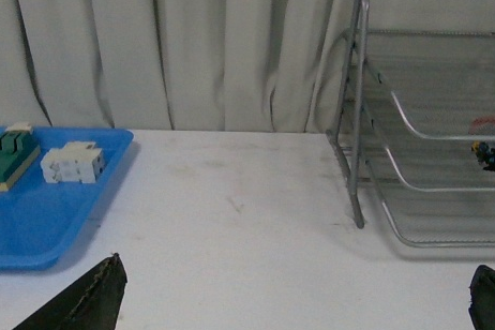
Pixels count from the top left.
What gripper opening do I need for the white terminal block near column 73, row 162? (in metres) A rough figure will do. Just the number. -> 0.08
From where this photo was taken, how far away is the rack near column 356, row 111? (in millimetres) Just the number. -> 545
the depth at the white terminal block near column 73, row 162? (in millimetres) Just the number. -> 586
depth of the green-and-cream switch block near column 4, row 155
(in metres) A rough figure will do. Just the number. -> 0.61
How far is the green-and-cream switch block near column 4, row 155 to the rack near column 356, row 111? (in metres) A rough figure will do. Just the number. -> 0.50
